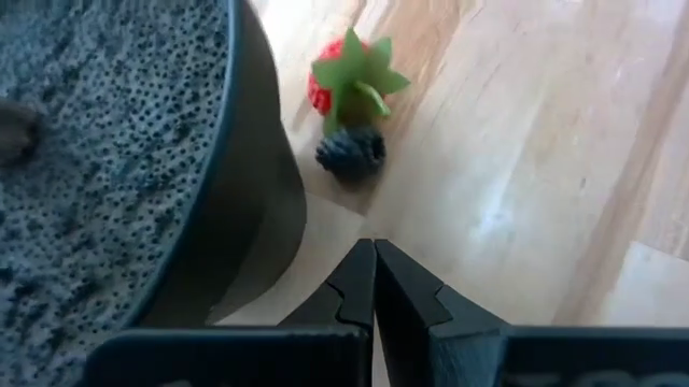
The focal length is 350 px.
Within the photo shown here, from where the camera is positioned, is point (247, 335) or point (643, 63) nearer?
point (247, 335)

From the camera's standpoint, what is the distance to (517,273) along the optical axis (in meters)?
0.122

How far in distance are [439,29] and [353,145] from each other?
7.1 cm

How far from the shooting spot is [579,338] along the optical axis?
35 millimetres

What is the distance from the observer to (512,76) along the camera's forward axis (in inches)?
5.53

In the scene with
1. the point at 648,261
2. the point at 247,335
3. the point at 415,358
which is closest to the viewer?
the point at 247,335

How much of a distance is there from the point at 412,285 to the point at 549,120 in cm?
10.0

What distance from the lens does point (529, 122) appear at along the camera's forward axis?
0.442 feet

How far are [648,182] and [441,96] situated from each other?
80 mm

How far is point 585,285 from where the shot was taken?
0.118 meters

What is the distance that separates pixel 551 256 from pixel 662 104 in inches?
2.78

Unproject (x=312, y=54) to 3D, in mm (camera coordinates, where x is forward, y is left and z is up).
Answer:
(161, 16, 66)

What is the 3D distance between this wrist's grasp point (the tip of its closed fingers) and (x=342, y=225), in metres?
0.032

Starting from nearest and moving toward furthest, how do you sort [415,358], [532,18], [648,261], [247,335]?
[247,335] → [415,358] → [648,261] → [532,18]

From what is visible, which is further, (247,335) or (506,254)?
(506,254)

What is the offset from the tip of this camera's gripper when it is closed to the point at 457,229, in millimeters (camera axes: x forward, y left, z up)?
(20, -31, 7)

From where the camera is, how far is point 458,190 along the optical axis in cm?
13.3

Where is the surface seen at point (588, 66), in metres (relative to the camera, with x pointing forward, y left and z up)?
(0.136, -0.095, 0.052)

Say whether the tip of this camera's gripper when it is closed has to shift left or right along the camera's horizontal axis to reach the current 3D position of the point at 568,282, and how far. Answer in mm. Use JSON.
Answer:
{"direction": "right", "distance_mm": 66}

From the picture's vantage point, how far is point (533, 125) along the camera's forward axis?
0.134 metres

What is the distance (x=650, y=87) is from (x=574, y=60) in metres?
0.028

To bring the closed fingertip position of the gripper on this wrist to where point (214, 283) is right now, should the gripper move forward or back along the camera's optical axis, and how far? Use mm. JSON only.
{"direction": "back", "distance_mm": 57}

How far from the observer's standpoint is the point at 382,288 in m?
0.086

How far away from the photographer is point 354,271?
81 mm

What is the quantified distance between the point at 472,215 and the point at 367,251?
0.055 metres

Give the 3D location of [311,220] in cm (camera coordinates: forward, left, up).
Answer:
(14.1, 1.4, -1.0)

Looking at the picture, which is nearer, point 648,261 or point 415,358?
point 415,358
